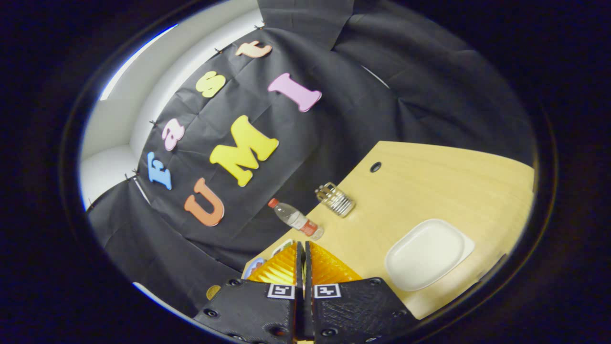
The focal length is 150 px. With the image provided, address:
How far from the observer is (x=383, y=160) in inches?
23.21

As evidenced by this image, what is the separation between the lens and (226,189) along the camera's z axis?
2.745 ft

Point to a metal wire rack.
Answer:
[335, 198]

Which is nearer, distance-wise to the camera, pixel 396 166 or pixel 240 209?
pixel 396 166

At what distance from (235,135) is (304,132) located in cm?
40.3

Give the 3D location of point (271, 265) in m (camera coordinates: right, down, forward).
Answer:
(-0.028, 0.077, 0.092)

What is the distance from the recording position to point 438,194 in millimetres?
258

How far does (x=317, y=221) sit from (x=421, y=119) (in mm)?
939

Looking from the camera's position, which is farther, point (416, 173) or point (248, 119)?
point (248, 119)

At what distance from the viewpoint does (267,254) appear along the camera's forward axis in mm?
727

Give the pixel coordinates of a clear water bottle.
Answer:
(296,220)

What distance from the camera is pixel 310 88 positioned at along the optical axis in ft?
2.513

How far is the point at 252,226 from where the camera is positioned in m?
0.877

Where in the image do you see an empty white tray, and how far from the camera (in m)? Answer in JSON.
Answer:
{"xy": [425, 254], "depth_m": 0.173}

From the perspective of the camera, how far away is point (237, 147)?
31.72 inches

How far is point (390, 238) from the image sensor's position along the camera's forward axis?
0.292 m

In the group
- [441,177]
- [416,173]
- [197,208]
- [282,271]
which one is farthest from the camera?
[197,208]

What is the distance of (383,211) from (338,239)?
172mm

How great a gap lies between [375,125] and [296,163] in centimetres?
54.6

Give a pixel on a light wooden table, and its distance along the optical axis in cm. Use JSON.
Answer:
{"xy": [430, 182], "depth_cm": 30.4}

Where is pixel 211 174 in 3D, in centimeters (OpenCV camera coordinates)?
(-60.9, -0.3, 81.2)
